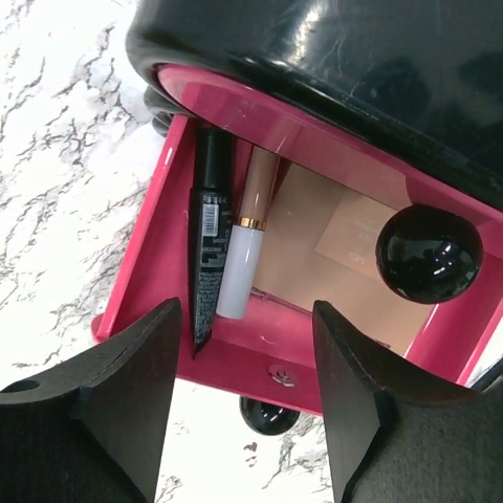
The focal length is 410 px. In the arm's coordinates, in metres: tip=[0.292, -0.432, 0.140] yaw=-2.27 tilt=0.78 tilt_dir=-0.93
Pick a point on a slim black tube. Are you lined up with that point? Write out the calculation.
Slim black tube: pixel (209, 236)
Going straight down, the gripper lands at: (235, 293)
Offset right in the picture ≈ -0.010 m
Offset up in the picture ≈ 0.024 m
Picture right, in the arm's axes = (cos(yaw), sin(yaw)) = (cos(-2.27), sin(-2.27)) = (-0.644, -0.765)
Picture up, in the arm's axes = (-sin(yaw), cos(yaw)) = (0.765, -0.644)
Move = offset right * picture right + offset up * picture up = -0.010 * (-0.644, -0.765) + 0.024 * (0.765, -0.644) = (0.025, -0.008) m
Goal = tip + move = (0.292, -0.432) + (0.025, -0.008) = (0.317, -0.440) m
Length of the move = sqrt(0.025^2 + (-0.008)^2) = 0.026 m
Lined up (within 0.02 m)? 0.026 >= 0.02, so no
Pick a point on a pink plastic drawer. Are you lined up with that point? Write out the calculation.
Pink plastic drawer: pixel (136, 267)
Going straight down, the gripper lands at: (235, 293)
Offset right in the picture ≈ -0.039 m
Offset up in the picture ≈ 0.013 m
Picture right, in the arm's axes = (cos(yaw), sin(yaw)) = (cos(-2.27), sin(-2.27)) = (-0.644, -0.765)
Picture up, in the arm's axes = (-sin(yaw), cos(yaw)) = (0.765, -0.644)
Move = offset right * picture right + offset up * picture up = -0.039 * (-0.644, -0.765) + 0.013 * (0.765, -0.644) = (0.035, 0.021) m
Goal = tip + move = (0.292, -0.432) + (0.035, 0.021) = (0.327, -0.411) m
Length of the move = sqrt(0.035^2 + 0.021^2) = 0.041 m
Lined up (within 0.02 m)? 0.041 >= 0.02, so no
